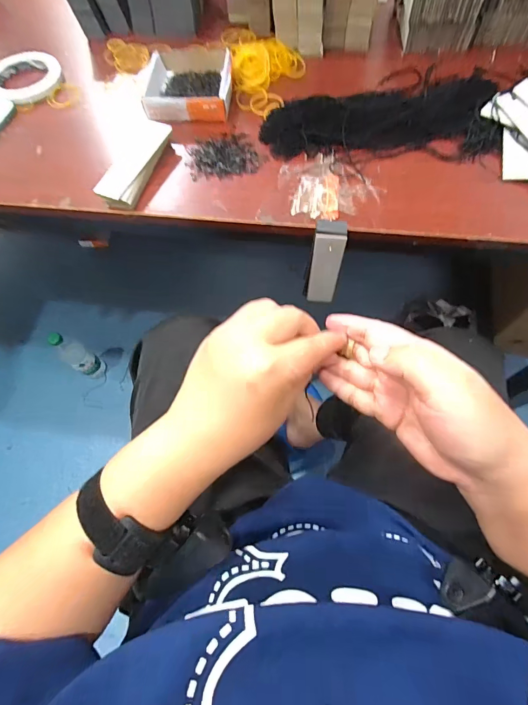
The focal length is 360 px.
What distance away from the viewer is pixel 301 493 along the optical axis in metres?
0.392

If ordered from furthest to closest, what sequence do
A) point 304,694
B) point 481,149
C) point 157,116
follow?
1. point 157,116
2. point 481,149
3. point 304,694

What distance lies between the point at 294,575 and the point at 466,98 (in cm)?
55.3

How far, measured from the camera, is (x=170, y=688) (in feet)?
0.514

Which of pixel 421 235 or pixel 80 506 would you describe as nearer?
pixel 80 506

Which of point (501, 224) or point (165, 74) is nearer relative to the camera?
point (501, 224)

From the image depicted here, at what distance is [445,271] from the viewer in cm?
109.5

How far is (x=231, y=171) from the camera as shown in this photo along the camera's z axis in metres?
0.444

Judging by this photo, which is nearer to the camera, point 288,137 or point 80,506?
point 80,506

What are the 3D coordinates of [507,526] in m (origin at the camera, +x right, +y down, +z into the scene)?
(0.142, 0.101, 0.212)

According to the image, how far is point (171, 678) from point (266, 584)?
11.5 centimetres

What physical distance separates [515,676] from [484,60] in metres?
0.689

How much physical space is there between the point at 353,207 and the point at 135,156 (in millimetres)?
271

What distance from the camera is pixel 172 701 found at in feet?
0.503

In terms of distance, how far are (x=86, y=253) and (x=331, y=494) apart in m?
1.354

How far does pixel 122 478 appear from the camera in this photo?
0.791 ft

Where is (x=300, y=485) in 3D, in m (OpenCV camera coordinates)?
(0.040, 0.148, 0.407)

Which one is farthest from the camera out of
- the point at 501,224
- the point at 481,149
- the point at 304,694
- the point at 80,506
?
the point at 481,149

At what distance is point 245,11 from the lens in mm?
549

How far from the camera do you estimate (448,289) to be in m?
1.113

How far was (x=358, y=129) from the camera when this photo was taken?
0.445m

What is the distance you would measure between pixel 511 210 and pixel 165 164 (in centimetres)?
40.1

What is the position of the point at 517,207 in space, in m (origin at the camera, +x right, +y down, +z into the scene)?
(0.278, -0.158, 0.399)
